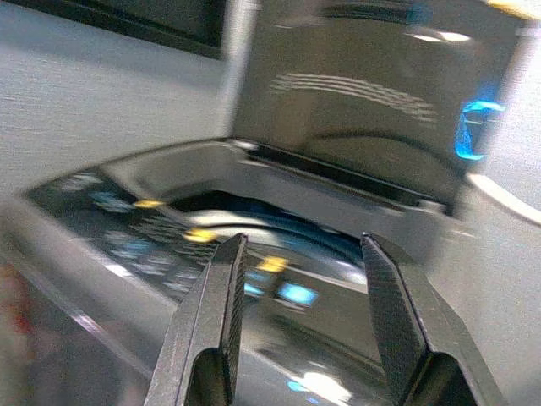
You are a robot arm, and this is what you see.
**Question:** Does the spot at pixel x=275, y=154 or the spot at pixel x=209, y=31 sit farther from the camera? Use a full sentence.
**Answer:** Of the spot at pixel x=275, y=154 and the spot at pixel x=209, y=31, the one farther from the camera is the spot at pixel x=209, y=31.

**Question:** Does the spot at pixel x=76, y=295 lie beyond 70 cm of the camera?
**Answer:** No

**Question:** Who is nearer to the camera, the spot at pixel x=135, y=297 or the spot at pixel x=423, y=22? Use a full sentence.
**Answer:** Of the two, the spot at pixel x=135, y=297 and the spot at pixel x=423, y=22, the one nearest the camera is the spot at pixel x=135, y=297.

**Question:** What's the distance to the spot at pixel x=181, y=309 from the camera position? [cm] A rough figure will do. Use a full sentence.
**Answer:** The range from the camera to the spot at pixel x=181, y=309 is 8 cm.

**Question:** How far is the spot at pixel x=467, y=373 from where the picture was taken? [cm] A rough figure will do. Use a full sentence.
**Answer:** Relative to the camera, the spot at pixel x=467, y=373 sits at a depth of 6 cm.

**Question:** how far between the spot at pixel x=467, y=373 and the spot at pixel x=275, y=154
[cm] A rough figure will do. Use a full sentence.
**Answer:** The distance separating the spot at pixel x=467, y=373 and the spot at pixel x=275, y=154 is roughly 56 cm.

